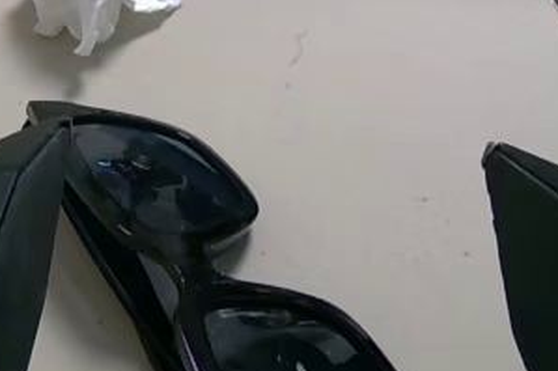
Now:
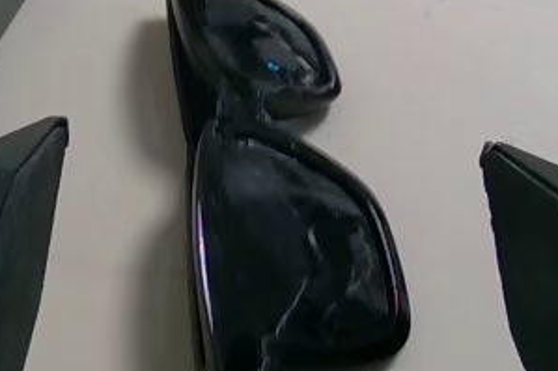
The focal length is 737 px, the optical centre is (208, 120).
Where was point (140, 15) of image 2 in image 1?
hidden
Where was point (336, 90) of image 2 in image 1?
[254, 208]
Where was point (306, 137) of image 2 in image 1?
[246, 271]
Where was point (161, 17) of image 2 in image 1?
hidden
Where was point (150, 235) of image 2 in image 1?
out of view
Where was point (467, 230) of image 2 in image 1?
[435, 308]
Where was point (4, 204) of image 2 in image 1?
on the gripper
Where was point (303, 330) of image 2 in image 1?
out of view
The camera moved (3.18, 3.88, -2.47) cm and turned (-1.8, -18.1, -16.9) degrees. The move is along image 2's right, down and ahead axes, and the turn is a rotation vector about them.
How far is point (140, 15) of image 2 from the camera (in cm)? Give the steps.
Same point in image 1: hidden, so can't triangulate
Depth ≈ 25.6 cm
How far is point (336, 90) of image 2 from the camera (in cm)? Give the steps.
Same point in image 1: (254, 208)
Lens distortion: small
Without the rotation = (254, 208) rotated by (1.8, 18.1, 16.9) degrees = (470, 236)
Disparity in y = 236 - 90 = 146 px
Pixels from centre = 236 - 120 = 116 px
Depth = (focal length * move down - pixels from centre * move ahead) / disparity = (737 * 3.88 - 116 * (-2.47)) / 146 = (2859.56 - (-286.52)) / 146 = 3146.08 / 146 = 21.5 cm
